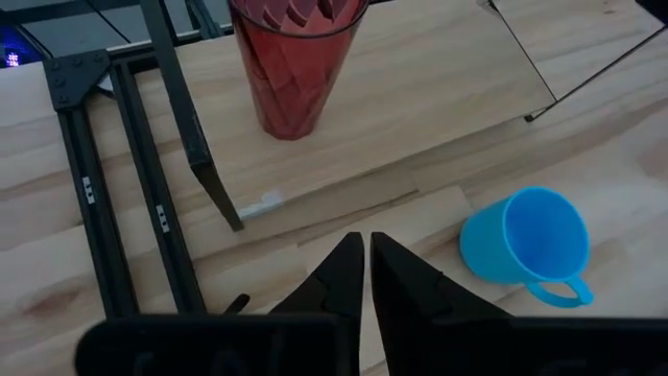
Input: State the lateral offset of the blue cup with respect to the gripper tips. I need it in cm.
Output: Right: 19.5 cm
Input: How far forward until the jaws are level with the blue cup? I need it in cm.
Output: ~23.2 cm
